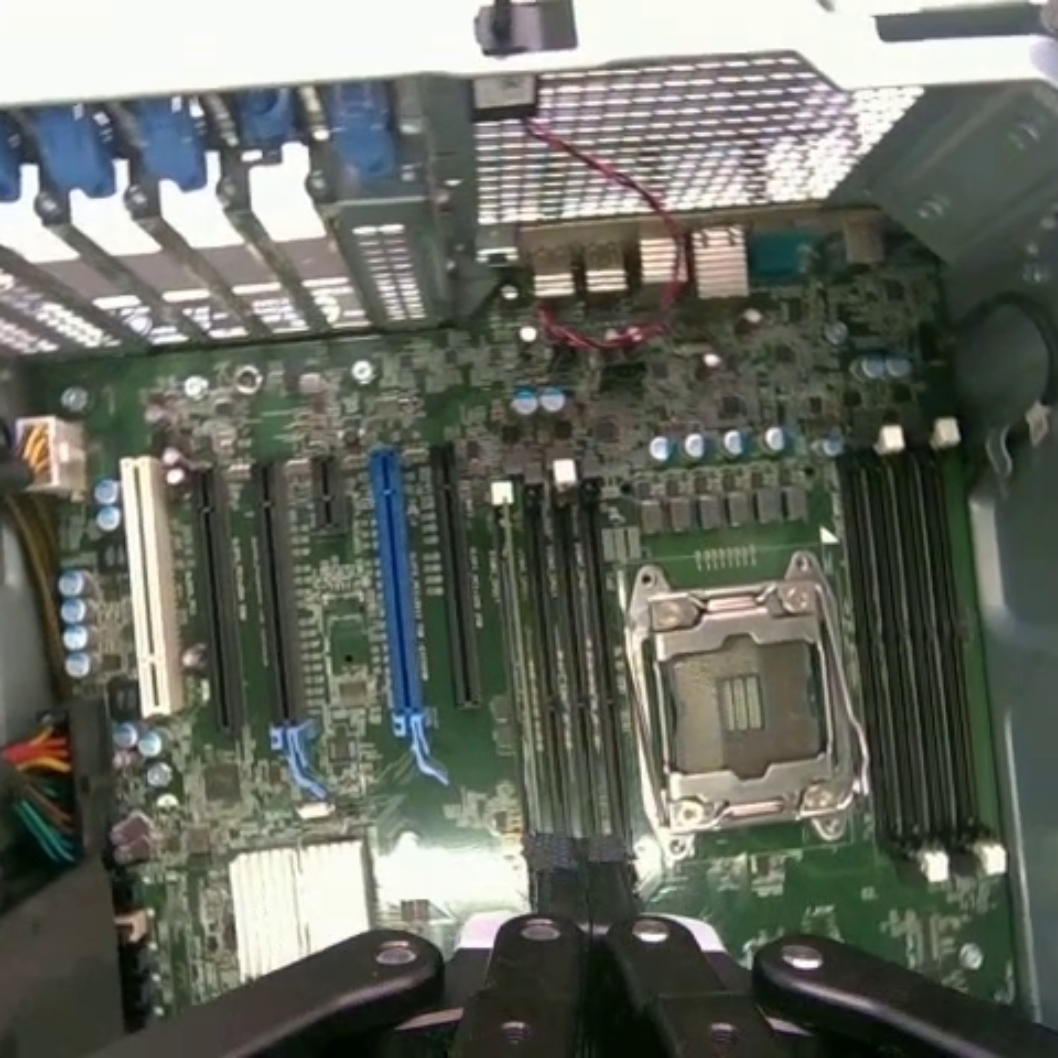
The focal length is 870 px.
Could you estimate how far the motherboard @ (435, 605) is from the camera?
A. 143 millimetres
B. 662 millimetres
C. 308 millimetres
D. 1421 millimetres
C. 308 millimetres
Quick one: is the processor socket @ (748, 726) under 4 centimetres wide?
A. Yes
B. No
B. No
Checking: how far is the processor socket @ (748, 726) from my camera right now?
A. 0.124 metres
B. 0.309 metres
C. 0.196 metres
B. 0.309 metres
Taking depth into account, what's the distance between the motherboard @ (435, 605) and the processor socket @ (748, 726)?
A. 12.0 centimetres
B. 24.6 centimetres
A. 12.0 centimetres
